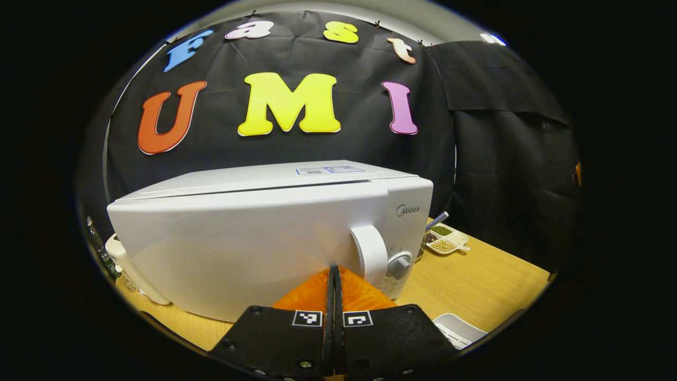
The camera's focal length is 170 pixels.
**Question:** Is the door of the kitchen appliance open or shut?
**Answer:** The door is shut.

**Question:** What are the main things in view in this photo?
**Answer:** A white microwave on a wooden table, colourful letters on a black curtain, a sectioned tray and gripper fingers are in view.

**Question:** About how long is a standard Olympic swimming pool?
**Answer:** A standard Olympic swimming pool is 50 metres long.

**Question:** Estimate how far from the lens the white microwave seen at [254, 233] is. In mm, please.
**Answer:** 111mm

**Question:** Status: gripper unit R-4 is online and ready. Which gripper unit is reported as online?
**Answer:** The gripper unit reported as online is R-4.

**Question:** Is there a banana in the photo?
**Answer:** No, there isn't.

